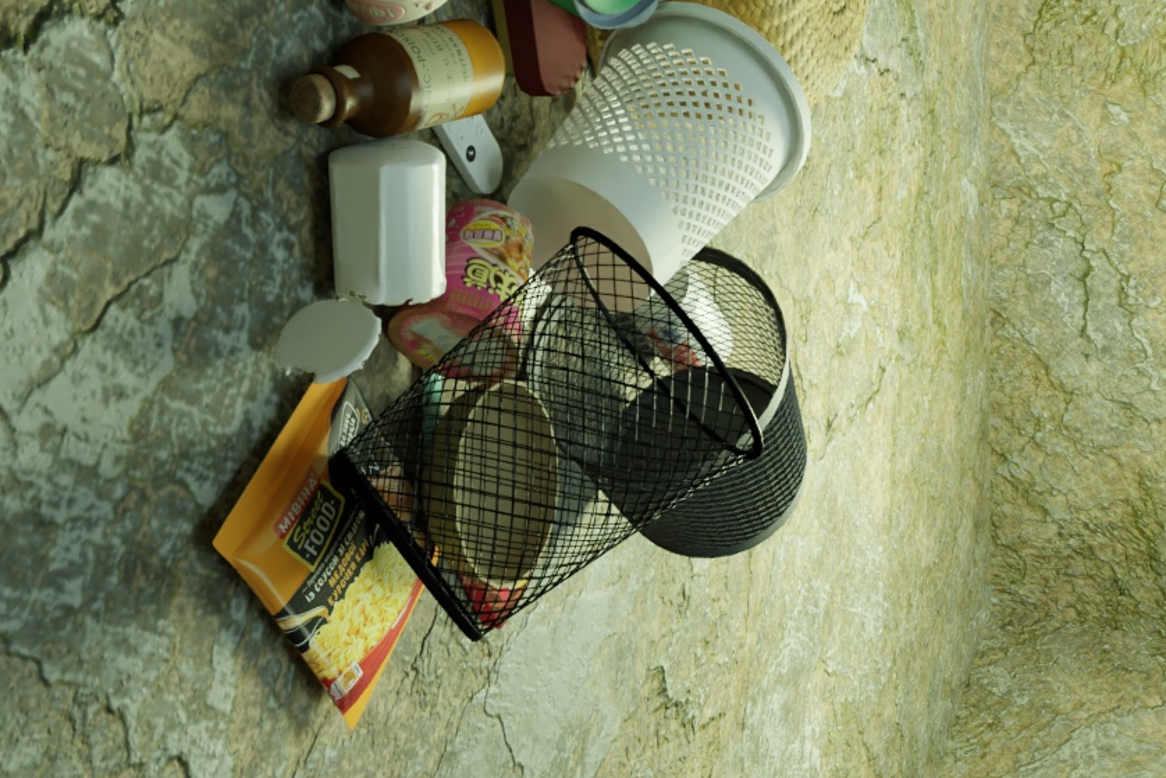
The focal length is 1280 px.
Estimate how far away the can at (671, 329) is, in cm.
126.9
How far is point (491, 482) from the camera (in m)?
0.926
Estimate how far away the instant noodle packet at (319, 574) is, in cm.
86.1
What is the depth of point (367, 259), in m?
0.774
